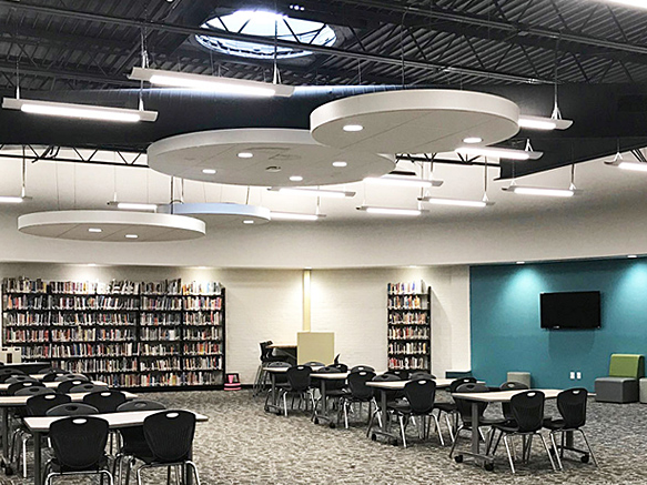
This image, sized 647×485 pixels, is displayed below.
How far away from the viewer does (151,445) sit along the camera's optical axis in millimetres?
7800

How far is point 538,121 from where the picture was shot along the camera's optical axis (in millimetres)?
9636

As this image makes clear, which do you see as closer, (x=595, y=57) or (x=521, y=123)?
(x=521, y=123)

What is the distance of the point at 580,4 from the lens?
512 inches

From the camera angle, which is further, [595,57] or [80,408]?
[595,57]

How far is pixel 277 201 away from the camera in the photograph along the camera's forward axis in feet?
67.4

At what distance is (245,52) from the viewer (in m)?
15.4

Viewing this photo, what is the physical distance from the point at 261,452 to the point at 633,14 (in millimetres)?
8557

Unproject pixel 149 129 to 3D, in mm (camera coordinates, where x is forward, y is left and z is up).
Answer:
(10696, 2206, 1433)

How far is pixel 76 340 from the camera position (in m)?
19.5

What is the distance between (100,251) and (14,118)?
373 inches

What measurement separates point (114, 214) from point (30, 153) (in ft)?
19.9

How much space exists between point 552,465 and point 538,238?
9.69m

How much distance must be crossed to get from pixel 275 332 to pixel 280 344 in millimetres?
739

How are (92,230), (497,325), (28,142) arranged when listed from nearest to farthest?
(28,142) → (92,230) → (497,325)

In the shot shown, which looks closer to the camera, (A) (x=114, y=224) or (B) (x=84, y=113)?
(B) (x=84, y=113)

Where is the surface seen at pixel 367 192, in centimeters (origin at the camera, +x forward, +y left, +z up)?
(2039, -107, 120)

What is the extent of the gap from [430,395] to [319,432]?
2215 mm

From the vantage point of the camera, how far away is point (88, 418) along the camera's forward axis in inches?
299

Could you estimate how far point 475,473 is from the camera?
9.53 m

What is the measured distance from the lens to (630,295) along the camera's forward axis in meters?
18.2

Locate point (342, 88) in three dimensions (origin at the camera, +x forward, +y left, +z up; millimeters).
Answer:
(10933, -243, 1992)

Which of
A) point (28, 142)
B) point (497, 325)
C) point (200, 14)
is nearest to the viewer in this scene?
point (28, 142)
